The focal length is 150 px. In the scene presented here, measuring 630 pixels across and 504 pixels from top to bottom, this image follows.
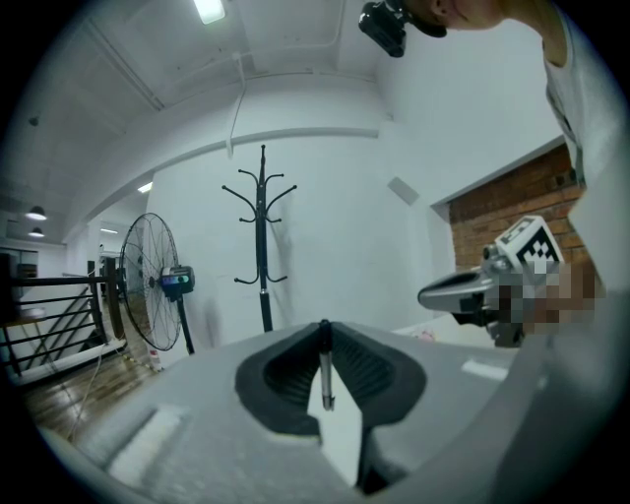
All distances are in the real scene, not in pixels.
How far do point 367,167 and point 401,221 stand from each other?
47.4cm

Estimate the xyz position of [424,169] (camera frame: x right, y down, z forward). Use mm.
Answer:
(706, -536, 807)

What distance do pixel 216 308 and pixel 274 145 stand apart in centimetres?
129.0

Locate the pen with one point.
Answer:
(325, 373)

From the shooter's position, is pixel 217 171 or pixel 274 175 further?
pixel 217 171

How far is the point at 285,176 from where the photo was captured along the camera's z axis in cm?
97.8

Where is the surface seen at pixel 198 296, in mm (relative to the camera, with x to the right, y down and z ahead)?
(-874, 343, 870)

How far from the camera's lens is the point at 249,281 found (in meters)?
0.898

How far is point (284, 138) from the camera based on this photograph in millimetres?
1010

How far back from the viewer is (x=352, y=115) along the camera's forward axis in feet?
3.258

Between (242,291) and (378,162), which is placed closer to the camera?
(242,291)

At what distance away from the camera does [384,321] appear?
90.9 cm

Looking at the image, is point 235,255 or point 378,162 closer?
point 235,255

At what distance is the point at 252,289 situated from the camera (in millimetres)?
894

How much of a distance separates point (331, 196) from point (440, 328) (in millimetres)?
968

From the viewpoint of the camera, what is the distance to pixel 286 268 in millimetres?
923

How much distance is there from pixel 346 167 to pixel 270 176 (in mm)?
556

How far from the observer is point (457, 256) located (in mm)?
773
